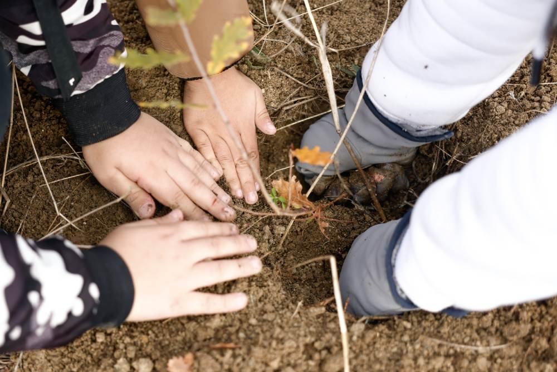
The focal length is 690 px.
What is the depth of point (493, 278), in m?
0.461
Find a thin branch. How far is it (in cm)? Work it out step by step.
Position in the image: (85, 216)
Opposite edges: (39, 239), (128, 193)
Size in pixels = sqrt((128 - 39)^2 + (239 - 193)^2) = 100 px
Physical size ≈ 8.3 cm
Distance = focal length * physical size / size in pixels = 690 * 8.3 / 100 = 57.3 cm
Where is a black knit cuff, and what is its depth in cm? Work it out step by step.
Position in the image: (100, 111)
Opposite edges: (69, 125), (130, 95)
Size in pixels = sqrt((130 - 69)^2 + (125 - 95)^2) = 68 px
Physical size ≈ 6.1 cm
Distance = focal length * physical size / size in pixels = 690 * 6.1 / 68 = 61.9 cm
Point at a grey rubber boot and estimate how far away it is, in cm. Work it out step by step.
Position in the image: (365, 137)
Opposite edges: (301, 141), (450, 131)
Size in pixels = sqrt((450 - 301)^2 + (141 - 131)^2) = 149 px
Physical size ≈ 14.4 cm
Distance = focal length * physical size / size in pixels = 690 * 14.4 / 149 = 66.7 cm
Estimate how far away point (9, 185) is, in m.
0.633
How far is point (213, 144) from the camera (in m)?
0.684
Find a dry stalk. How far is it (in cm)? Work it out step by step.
Position in the image: (35, 150)
Opposite edges: (12, 64), (76, 227)
Size in pixels = sqrt((76 - 12)^2 + (227 - 64)^2) = 175 px
Physical size ≈ 15.7 cm
Distance = focal length * physical size / size in pixels = 690 * 15.7 / 175 = 61.9 cm
